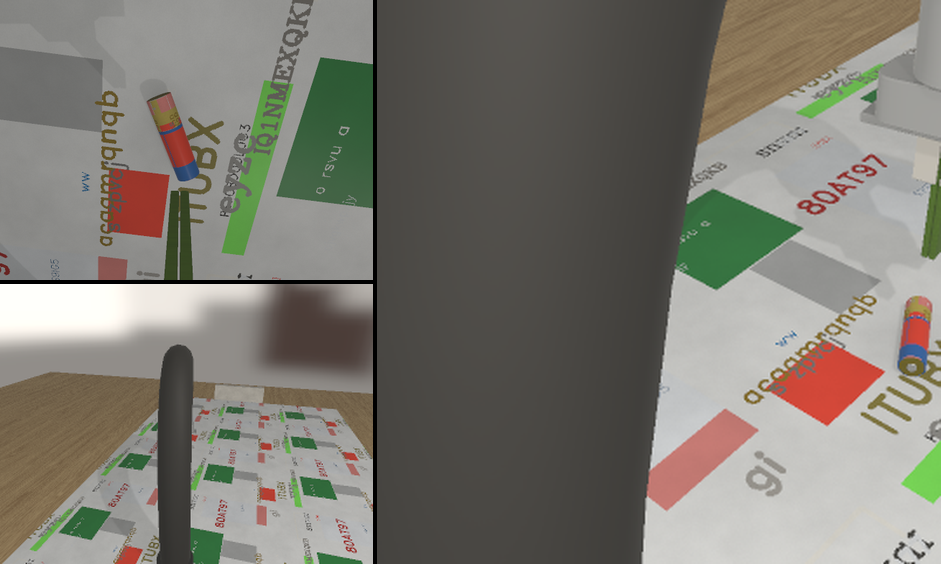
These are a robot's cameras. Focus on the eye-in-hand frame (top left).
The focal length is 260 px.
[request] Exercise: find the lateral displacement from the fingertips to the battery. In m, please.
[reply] Left: 0.005 meters
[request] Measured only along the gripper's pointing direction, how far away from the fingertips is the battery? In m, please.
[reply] 0.066 meters
